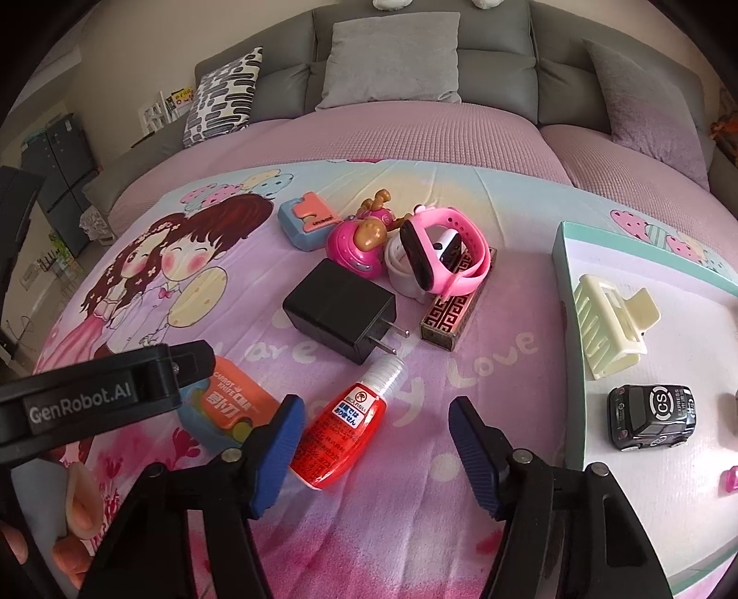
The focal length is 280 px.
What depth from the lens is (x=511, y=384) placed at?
0.13 meters

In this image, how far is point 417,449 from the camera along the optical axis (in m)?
0.12

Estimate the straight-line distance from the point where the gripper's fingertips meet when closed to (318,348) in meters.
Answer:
0.05

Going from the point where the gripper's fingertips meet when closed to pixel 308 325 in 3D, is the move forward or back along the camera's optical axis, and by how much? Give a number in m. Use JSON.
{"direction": "forward", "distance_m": 0.023}

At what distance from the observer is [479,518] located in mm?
96

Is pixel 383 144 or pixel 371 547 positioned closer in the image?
pixel 371 547

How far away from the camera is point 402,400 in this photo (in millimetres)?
138

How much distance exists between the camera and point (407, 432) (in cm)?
12.8

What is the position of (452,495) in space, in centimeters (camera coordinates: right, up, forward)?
(3.5, -7.5, 10.6)

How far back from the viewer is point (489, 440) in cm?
8.1

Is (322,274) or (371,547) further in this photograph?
(322,274)

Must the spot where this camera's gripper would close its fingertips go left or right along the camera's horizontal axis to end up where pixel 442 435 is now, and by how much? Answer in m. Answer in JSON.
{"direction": "right", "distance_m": 0.031}

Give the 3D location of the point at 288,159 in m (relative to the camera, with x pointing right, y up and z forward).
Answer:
(-0.145, 0.281, 0.405)

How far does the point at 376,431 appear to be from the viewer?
130 millimetres

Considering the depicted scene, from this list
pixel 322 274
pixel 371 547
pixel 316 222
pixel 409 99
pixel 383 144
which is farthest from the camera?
pixel 409 99

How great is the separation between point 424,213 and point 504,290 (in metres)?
0.07

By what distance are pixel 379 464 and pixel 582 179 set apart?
1.624 feet

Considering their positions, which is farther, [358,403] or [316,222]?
[316,222]

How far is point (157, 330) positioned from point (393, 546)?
0.781 ft

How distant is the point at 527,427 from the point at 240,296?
0.682 ft

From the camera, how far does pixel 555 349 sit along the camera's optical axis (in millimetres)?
138

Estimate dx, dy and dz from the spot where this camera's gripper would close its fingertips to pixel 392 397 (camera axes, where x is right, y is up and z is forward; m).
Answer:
(0.008, 0.000, 0.011)

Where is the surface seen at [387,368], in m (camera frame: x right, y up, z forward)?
(0.007, -0.021, 0.136)

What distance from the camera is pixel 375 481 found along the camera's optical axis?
0.12 meters

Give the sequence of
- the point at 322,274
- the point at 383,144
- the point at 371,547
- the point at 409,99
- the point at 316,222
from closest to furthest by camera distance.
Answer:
the point at 371,547, the point at 322,274, the point at 316,222, the point at 383,144, the point at 409,99

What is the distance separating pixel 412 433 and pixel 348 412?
33 mm

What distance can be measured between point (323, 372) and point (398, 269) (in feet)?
0.24
